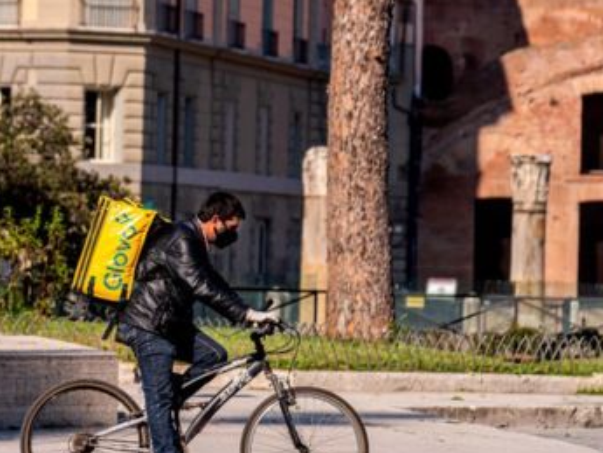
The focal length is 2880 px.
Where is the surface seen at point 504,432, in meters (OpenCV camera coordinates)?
(1.53, 1.56, 21.76)

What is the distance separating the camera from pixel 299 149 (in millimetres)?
65258

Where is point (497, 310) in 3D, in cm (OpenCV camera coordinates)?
(269, 115, 3966)

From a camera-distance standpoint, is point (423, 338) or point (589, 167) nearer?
point (423, 338)

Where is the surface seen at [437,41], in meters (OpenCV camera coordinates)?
(3.54, -4.81, 74.76)

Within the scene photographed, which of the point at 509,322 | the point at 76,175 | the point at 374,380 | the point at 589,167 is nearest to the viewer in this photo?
the point at 374,380

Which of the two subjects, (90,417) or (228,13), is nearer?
(90,417)

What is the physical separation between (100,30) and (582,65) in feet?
48.6

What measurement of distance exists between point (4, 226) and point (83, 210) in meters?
13.7

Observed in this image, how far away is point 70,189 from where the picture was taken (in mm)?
48739

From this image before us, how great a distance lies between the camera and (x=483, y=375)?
2894 cm

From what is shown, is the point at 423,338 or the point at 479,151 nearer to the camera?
the point at 423,338

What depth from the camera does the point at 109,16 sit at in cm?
5686

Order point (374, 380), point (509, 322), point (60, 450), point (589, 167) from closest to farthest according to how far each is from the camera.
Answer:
point (60, 450)
point (374, 380)
point (509, 322)
point (589, 167)

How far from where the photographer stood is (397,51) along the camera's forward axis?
235ft

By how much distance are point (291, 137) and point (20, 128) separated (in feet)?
51.8

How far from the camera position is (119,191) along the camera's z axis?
157ft

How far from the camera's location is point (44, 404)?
15486 mm

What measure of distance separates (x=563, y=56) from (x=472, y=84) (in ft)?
8.99

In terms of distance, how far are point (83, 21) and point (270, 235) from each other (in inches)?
345

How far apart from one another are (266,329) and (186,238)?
67 centimetres

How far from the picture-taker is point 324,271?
47.1 metres

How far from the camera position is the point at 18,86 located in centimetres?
5617
